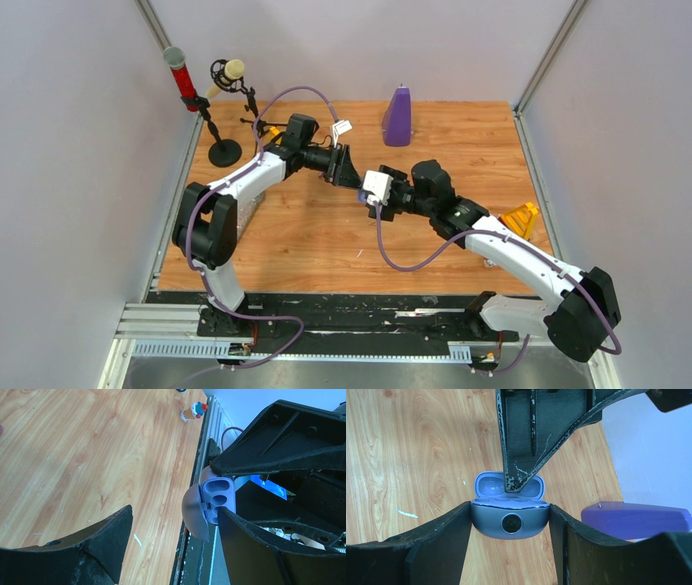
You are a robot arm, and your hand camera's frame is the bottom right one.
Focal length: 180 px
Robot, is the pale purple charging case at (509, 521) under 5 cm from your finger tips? Yes
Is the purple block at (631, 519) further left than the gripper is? No
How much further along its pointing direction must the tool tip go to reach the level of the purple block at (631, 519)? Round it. That'd be 10 cm.
